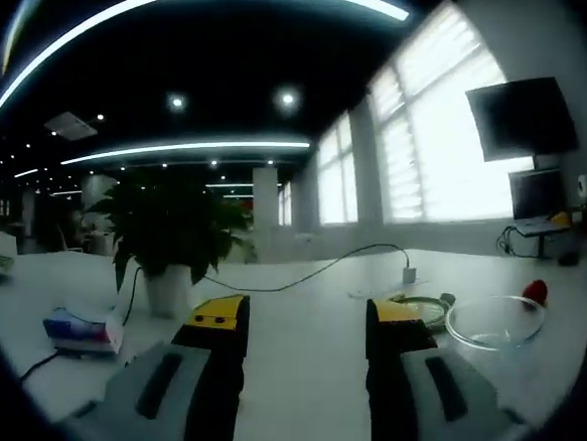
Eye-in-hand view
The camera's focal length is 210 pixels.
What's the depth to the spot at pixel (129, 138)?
312.7 centimeters.
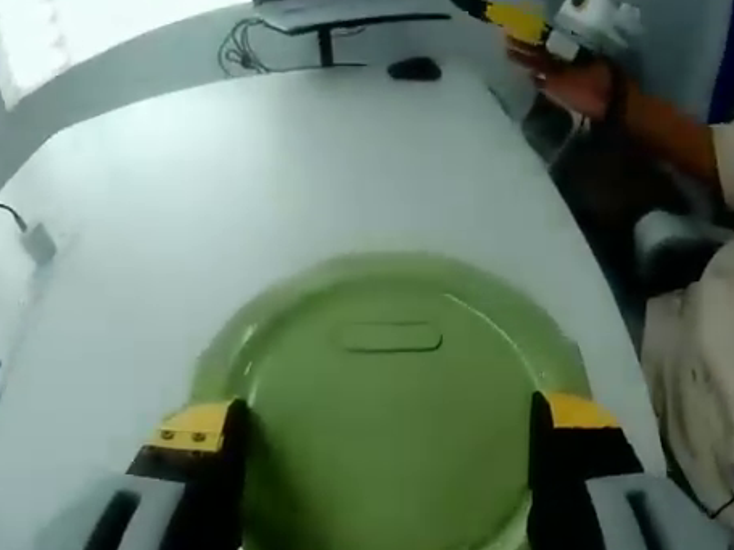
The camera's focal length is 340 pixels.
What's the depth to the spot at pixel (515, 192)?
30.5 centimeters.
